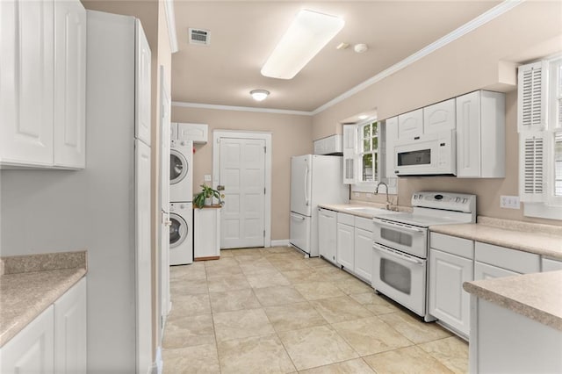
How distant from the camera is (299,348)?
2.32 metres

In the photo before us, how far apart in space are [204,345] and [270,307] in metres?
0.85

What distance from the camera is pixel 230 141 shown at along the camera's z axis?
5.62m

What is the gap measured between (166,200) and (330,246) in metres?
2.63

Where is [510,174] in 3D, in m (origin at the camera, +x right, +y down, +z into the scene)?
(1.96, -0.11, 2.57)

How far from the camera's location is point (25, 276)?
1.27m

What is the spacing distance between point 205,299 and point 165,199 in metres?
1.25

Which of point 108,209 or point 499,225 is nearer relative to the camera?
point 108,209

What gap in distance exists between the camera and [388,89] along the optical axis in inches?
148

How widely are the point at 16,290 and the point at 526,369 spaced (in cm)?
171

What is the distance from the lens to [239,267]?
4461mm

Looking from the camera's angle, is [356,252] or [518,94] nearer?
[518,94]

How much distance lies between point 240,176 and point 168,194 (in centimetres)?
285

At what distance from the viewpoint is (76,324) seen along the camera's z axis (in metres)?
1.31

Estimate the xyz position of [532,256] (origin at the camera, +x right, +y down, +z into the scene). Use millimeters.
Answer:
(1558, 432, 1865)

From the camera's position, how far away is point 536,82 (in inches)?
92.9

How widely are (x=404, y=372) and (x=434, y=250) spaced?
1.03 meters

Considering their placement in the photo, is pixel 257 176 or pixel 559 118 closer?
pixel 559 118

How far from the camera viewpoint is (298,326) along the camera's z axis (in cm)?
266

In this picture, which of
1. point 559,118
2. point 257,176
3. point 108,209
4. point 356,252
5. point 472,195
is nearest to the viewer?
point 108,209

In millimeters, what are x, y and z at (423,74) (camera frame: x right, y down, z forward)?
(1517, -1200, 3203)

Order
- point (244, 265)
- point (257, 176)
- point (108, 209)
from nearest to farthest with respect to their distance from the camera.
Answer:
point (108, 209) < point (244, 265) < point (257, 176)

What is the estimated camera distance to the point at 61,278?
125cm
